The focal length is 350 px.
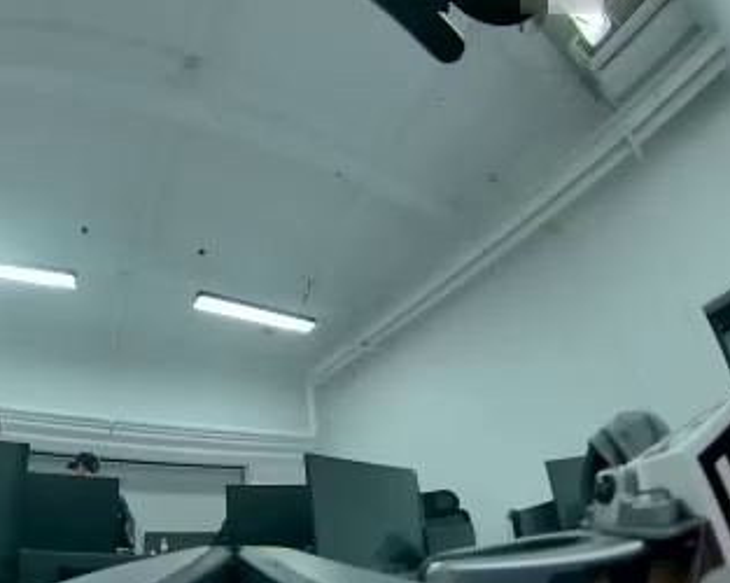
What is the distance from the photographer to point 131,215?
96.77 inches

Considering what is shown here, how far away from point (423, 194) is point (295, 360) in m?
2.476

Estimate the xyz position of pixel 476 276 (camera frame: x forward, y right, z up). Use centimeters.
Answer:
(310.2, 92.0, 13.5)

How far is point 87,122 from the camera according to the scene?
6.090ft

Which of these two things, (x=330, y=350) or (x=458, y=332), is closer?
(x=458, y=332)

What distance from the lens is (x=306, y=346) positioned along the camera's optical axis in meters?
4.286

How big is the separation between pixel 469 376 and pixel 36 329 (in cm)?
420.0

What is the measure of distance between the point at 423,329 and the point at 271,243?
1560 mm

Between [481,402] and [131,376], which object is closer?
[481,402]

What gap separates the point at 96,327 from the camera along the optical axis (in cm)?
302.6

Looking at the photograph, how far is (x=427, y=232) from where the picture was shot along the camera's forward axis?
3405 millimetres

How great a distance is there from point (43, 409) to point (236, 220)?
2523 millimetres

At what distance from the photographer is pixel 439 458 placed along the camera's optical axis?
9.036ft

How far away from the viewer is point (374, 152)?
2679 mm

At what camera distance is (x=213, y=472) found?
3.218 metres

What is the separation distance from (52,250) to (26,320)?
1.040 metres

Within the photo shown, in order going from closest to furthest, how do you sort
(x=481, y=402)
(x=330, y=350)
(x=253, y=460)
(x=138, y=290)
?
(x=481, y=402)
(x=138, y=290)
(x=253, y=460)
(x=330, y=350)

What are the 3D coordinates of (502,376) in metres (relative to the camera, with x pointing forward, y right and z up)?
(2.653, 1.026, -0.581)

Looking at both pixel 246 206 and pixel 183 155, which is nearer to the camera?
pixel 183 155

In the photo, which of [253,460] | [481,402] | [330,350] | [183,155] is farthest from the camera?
[330,350]

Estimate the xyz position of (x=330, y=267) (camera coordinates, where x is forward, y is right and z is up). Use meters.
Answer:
(3.471, -0.325, 0.238)

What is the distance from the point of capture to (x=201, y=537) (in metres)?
2.587

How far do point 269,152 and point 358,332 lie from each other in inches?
86.61
